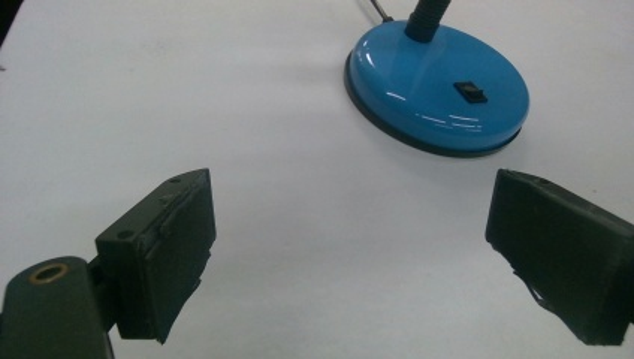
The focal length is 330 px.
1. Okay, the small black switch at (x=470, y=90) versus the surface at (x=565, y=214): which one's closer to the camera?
The surface at (x=565, y=214)
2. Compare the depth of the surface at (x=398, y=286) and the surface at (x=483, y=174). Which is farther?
The surface at (x=483, y=174)
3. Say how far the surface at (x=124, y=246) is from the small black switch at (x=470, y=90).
0.232 metres
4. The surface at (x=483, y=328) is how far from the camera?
0.158 metres
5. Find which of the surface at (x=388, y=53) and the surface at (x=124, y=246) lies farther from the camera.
The surface at (x=388, y=53)
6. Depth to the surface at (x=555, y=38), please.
0.368 metres
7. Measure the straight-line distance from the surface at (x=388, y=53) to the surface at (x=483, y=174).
0.114 metres
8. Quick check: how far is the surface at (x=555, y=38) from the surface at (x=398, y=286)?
0.376 metres
